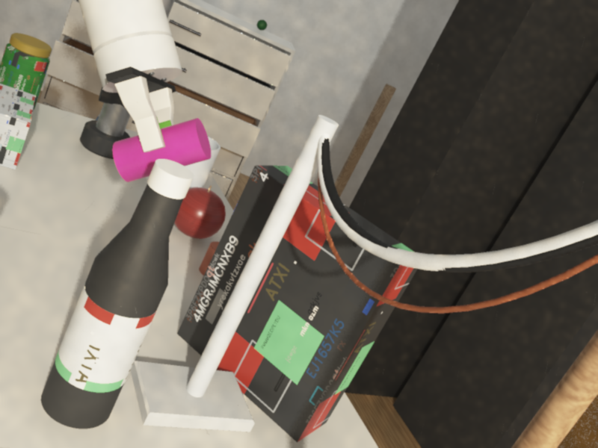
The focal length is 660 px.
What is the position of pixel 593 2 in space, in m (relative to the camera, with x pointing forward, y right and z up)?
(1.618, 0.723, 0.543)

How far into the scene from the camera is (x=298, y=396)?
64.4 cm

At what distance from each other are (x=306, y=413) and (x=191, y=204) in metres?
0.378

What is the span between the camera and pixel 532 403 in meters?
1.685

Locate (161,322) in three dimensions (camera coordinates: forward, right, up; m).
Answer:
(0.729, -0.152, -0.109)

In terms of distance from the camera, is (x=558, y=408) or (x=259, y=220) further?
(x=259, y=220)

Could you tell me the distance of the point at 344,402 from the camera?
749mm

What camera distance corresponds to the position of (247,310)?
66.9 centimetres

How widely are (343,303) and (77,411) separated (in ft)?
0.808

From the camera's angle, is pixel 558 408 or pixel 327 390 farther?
pixel 327 390

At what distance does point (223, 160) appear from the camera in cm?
277.9

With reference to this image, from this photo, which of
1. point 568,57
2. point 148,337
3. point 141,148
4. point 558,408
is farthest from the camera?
point 568,57

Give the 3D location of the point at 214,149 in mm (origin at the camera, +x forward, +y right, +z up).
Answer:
(1014, -129, 114)

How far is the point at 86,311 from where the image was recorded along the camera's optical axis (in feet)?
1.661

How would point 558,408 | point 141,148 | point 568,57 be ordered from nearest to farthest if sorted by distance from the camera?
point 558,408, point 141,148, point 568,57

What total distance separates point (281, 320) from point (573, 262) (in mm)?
1220

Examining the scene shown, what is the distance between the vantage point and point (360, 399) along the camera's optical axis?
202.2 centimetres

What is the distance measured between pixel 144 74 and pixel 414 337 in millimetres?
1601

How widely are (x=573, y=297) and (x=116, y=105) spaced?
3.887ft

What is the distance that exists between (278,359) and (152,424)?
138 mm

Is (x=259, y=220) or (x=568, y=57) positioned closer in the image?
(x=259, y=220)

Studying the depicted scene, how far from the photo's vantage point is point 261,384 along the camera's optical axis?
66.7 centimetres

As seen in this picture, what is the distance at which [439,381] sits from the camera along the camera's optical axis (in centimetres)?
193.1
